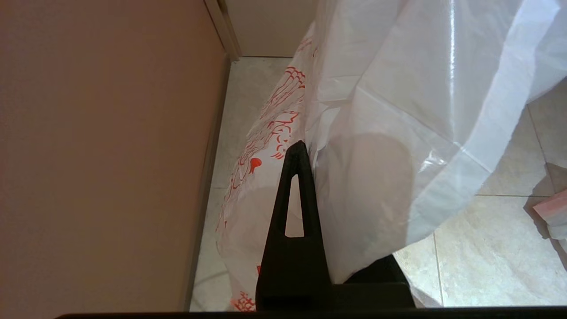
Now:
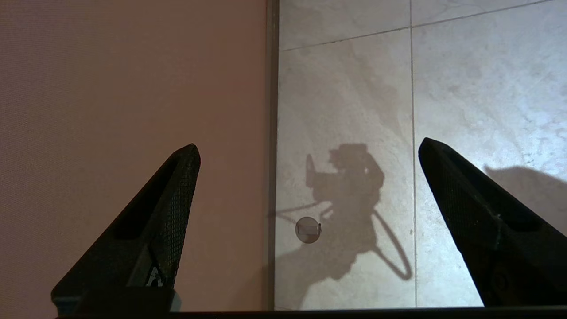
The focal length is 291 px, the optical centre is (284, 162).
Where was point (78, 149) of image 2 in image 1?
[23, 304]
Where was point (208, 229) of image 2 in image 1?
out of view
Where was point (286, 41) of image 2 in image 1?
[218, 178]
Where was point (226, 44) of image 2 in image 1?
[168, 186]
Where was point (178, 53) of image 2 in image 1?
[129, 201]
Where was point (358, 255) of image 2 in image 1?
out of view
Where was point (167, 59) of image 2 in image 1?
[119, 208]
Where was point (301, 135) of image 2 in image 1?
[220, 263]
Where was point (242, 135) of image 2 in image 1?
[167, 264]
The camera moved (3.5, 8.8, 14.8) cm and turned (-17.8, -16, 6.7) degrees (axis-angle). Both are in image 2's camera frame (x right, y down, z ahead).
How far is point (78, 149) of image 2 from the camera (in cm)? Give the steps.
Match in image 1: (23, 304)
Lens distortion: small
Without the rotation = (23, 304) rotated by (17.8, 16, -6.7) degrees = (167, 208)
Shift in x = 167 - 78 = 89 px
Pixels from centre = 167 - 284 = -117 px
Depth = (focal length * move right - pixels from centre * move ahead) / shift = (291 * 3.5 - (-117) * 14.8) / 89 = (1018.5 - (-1731.6)) / 89 = 2750.1 / 89 = 30.9 cm
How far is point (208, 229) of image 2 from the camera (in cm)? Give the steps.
Match in image 1: out of view, so can't triangulate
Depth: about 50.0 cm
